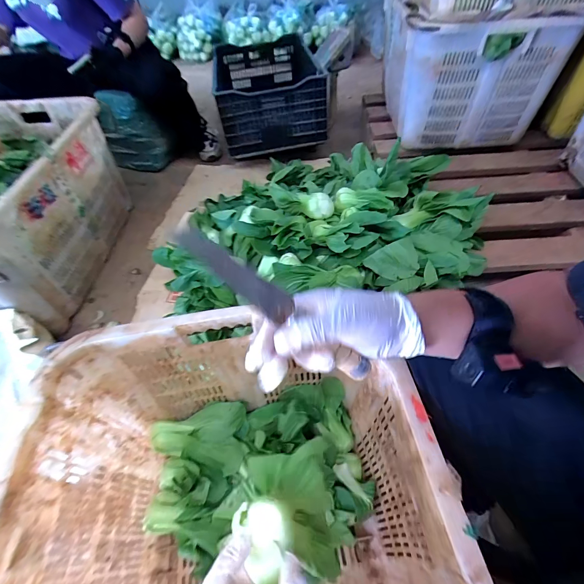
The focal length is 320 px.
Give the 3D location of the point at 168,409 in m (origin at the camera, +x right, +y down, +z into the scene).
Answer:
(-0.241, 0.228, 0.622)

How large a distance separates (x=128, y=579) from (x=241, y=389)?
0.33m

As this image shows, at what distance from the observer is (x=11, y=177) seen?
95.8 centimetres

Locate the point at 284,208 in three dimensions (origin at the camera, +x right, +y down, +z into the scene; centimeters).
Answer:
(-1.8, -19.8, 75.7)

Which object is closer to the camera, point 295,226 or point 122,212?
point 295,226

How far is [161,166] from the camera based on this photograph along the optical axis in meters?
1.28

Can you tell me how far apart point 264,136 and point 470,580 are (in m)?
1.20

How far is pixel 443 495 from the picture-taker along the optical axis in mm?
303

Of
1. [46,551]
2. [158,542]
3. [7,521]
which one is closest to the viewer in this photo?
[7,521]

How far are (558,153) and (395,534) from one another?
1.16 m

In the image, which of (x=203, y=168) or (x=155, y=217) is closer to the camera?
(x=155, y=217)

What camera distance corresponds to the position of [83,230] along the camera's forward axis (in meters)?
0.88

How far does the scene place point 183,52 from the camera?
1959 millimetres

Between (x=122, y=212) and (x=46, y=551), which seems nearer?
(x=46, y=551)

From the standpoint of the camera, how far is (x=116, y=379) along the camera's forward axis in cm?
50.6

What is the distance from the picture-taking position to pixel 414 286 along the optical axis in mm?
577

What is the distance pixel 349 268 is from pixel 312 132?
0.78m

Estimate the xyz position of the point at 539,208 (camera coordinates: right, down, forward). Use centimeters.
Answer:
(68.9, -23.2, 89.0)

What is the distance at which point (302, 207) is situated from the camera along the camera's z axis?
730 millimetres

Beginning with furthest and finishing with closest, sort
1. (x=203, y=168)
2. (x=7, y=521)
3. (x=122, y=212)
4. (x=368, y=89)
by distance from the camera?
(x=368, y=89)
(x=203, y=168)
(x=122, y=212)
(x=7, y=521)

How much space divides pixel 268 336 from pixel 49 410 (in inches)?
13.21

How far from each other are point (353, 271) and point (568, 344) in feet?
1.13

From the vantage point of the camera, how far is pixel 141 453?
22.76 inches
